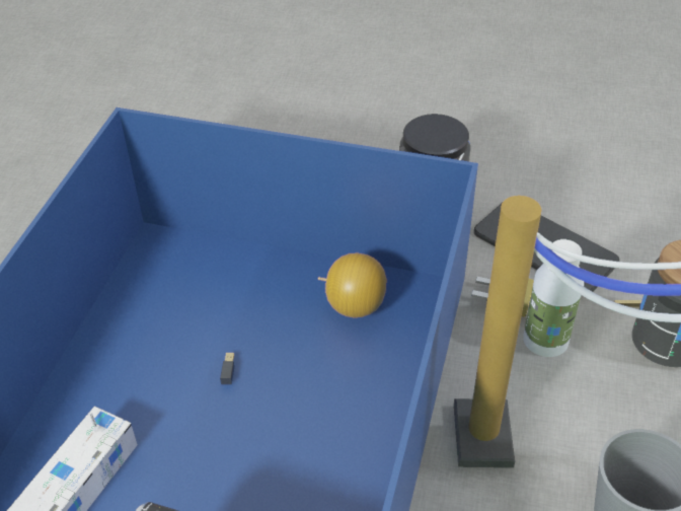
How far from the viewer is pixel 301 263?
3.508 ft

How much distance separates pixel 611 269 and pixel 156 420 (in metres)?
0.532

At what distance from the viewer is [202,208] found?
1.078 meters

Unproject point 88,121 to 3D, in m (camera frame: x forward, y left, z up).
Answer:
(1.275, 0.350, 0.187)

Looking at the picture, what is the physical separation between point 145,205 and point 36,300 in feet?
0.759

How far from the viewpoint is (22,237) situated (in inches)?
33.97

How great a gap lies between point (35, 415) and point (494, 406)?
1.491 feet

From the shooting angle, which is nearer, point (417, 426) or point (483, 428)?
point (417, 426)

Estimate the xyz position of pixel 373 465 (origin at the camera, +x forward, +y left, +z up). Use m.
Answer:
(0.876, -0.031, -0.200)

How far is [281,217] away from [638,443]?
46.4 centimetres

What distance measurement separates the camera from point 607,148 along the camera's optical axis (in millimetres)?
1217

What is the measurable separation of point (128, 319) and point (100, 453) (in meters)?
0.201

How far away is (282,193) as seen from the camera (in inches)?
40.40

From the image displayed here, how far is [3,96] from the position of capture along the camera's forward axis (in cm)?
131.9

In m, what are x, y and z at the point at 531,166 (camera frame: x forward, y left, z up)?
(1.192, -0.247, 0.115)

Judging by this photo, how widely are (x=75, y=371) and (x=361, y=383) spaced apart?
30.0cm

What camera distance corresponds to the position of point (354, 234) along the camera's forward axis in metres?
1.042

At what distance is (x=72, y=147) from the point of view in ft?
4.046

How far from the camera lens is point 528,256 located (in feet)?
2.321
